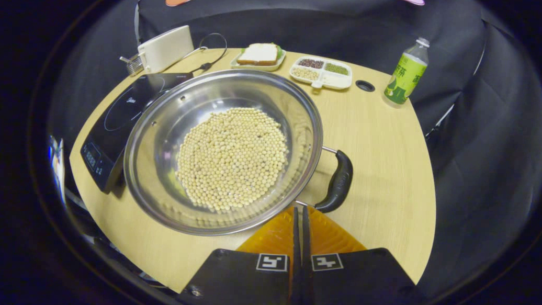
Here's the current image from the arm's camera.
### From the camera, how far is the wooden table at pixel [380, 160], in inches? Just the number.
9.5

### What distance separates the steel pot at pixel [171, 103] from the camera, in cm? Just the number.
24.1

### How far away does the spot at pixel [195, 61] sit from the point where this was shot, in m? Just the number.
0.491

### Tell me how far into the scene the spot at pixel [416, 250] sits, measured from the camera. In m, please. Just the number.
0.141

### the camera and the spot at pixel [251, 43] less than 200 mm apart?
no

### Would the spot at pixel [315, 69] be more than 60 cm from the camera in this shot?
no

